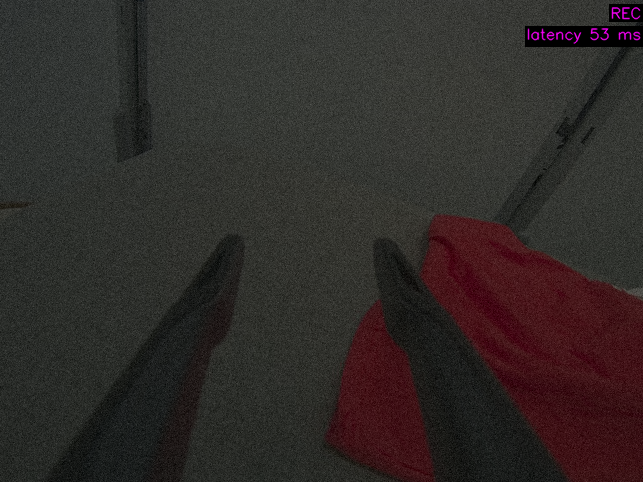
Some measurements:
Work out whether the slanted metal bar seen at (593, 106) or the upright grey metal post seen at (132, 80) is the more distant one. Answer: upright grey metal post
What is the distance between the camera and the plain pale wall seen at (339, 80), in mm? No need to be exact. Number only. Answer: 724
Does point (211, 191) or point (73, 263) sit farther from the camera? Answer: point (211, 191)
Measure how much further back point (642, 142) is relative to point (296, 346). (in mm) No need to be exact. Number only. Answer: 433
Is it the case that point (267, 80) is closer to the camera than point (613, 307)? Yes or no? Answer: No.
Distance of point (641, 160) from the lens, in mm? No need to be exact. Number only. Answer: 671
